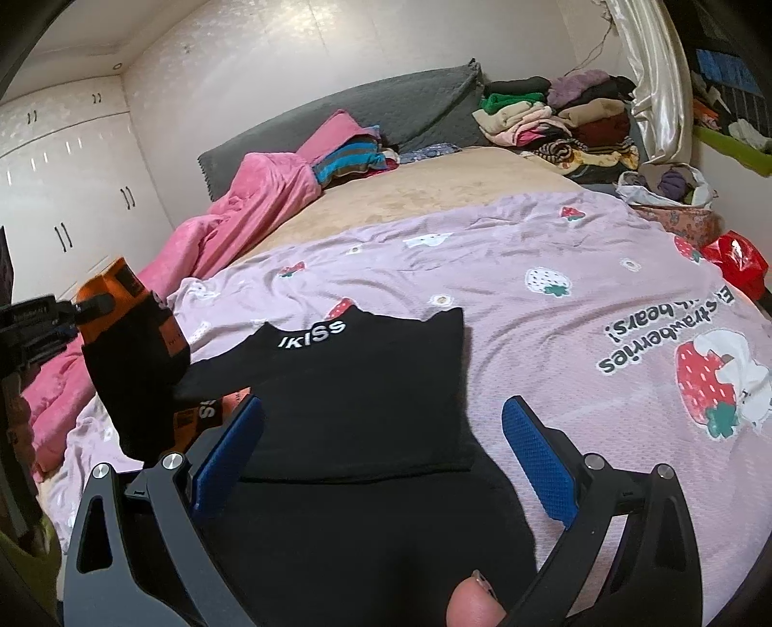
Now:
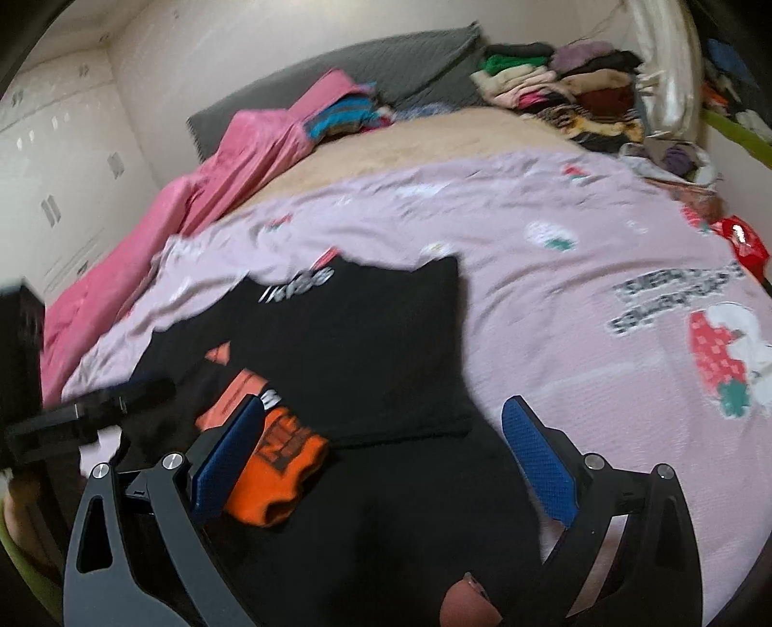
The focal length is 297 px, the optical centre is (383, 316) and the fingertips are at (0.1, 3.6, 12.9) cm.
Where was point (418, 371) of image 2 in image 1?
[426, 415]
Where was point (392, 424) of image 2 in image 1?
[402, 461]
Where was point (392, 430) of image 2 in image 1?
[402, 467]
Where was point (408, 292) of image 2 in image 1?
[417, 342]
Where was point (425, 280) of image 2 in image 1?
[433, 331]
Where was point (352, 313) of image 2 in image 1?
[367, 362]
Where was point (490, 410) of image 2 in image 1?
[490, 446]
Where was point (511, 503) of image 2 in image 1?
[508, 525]
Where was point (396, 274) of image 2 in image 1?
[406, 325]
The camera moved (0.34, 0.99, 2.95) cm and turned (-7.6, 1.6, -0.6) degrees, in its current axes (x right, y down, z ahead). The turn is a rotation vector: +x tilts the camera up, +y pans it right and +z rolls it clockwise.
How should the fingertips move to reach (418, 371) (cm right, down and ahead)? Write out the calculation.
Match in image 1: (426, 415)
Lens distortion: small
Without the rotation = (426, 415) rotated by (7.6, -1.6, 0.6) degrees = (415, 373)
Disparity in x = 415 - 418 = -3 px, too small to triangulate
Estimated depth ≈ 21.2 cm
Right of the camera = (x - centre x) × depth / focal length = (418 - 383) × 21.2 / 297 = 2.5 cm
Down from the camera = (y - centre y) × depth / focal length = (371 - 316) × 21.2 / 297 = 3.9 cm
From the fingertips = (right, down, depth) - fingertips = (2.5, 3.9, 21.2) - (0.1, 3.6, 12.9) = (2.4, 0.3, 8.3) cm
Between the fingers? no
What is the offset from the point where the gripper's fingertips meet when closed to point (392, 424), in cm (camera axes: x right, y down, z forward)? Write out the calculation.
Match in image 1: (402, 461)
Lens distortion: small
Without the rotation = (402, 461) rotated by (7.6, -1.6, 0.6) degrees = (392, 415)
Disparity in y = 415 - 424 = -9 px, too small to triangulate
Estimated depth ≈ 19.3 cm
Right of the camera ≈ 0.6 cm
Down from the camera ≈ 7.3 cm
From the fingertips = (right, down, depth) - fingertips = (0.6, 7.3, 19.3) - (0.1, 3.6, 12.9) = (0.5, 3.7, 6.4) cm
Between the fingers? no
